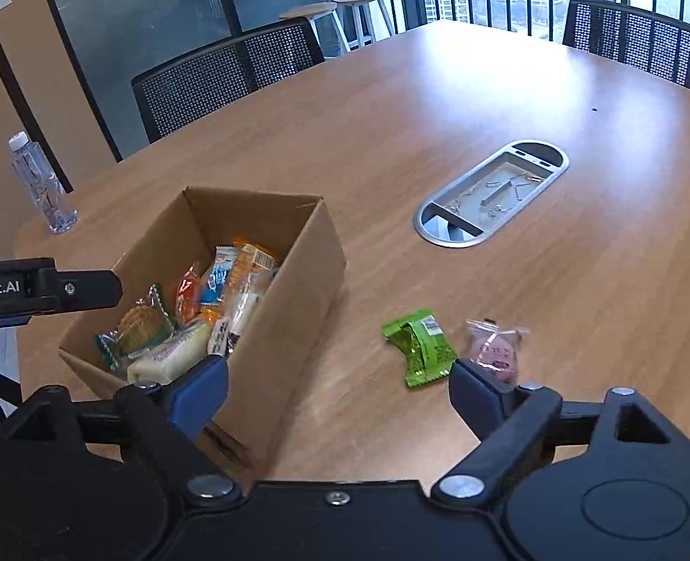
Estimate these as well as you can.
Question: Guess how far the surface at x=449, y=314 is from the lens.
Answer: 37.2 cm

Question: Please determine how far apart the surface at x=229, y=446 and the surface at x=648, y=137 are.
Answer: 67.6 cm

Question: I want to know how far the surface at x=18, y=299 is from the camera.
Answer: 13.2 cm

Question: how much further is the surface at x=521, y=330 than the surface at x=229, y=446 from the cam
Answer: 8.6 cm

